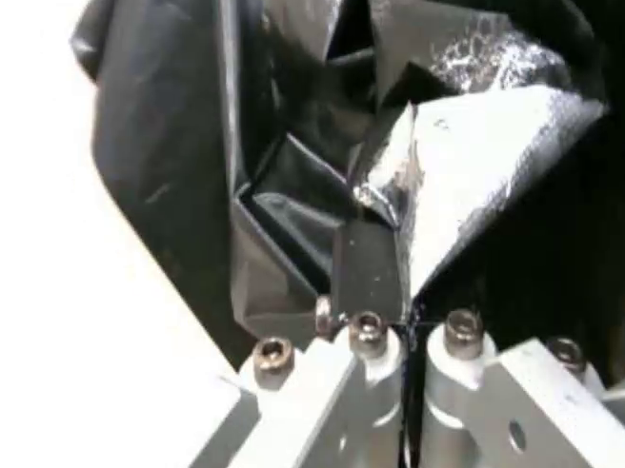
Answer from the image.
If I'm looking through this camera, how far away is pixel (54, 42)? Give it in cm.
roughly 21.6 cm
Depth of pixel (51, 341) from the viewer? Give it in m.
roughly 0.235 m
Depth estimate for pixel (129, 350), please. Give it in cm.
roughly 24.6 cm
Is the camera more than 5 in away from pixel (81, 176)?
yes
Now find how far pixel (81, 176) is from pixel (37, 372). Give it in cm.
roughly 7.5 cm
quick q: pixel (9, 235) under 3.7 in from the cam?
no
